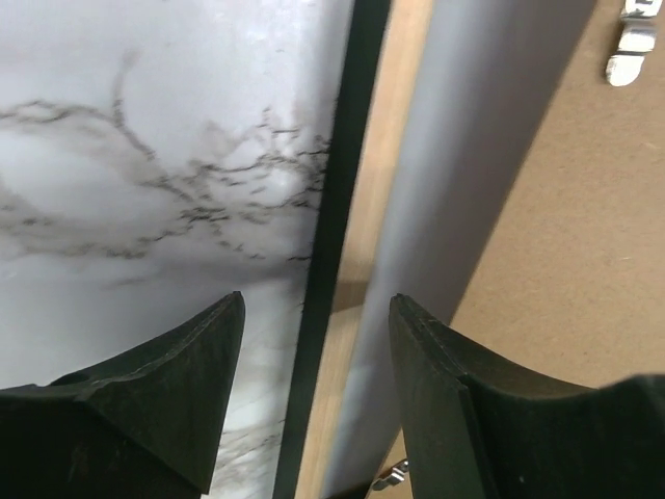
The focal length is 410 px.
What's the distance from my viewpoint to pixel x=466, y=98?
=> 14.3 centimeters
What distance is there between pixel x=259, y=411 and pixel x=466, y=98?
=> 15.6 centimeters
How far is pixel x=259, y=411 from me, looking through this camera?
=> 18.4 centimeters
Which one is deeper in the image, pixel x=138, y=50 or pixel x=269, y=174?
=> pixel x=269, y=174
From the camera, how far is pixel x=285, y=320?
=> 16.8 centimeters
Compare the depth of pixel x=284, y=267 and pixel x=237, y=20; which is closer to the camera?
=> pixel x=237, y=20
